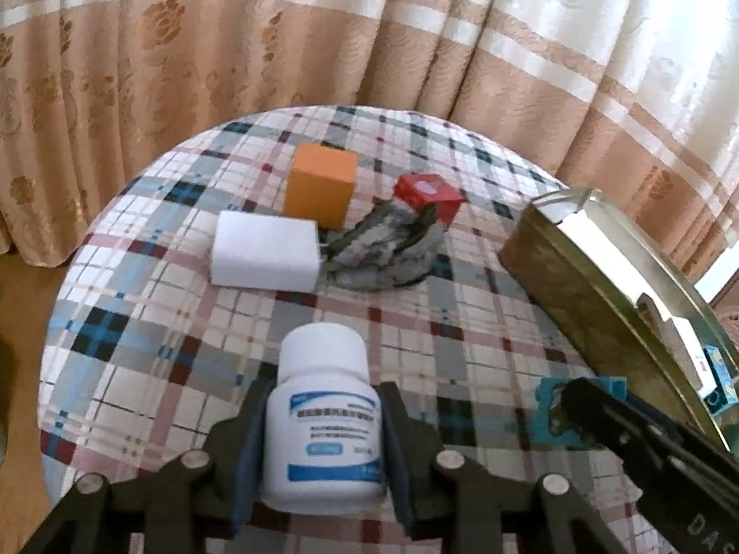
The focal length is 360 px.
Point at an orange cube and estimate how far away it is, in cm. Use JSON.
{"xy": [321, 180], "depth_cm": 19.7}
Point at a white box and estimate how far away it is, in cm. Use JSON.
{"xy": [259, 252], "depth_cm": 16.6}
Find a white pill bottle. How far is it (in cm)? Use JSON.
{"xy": [324, 410], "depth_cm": 9.1}
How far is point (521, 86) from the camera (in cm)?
37.8
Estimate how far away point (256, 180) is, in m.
0.233
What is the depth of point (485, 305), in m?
0.210
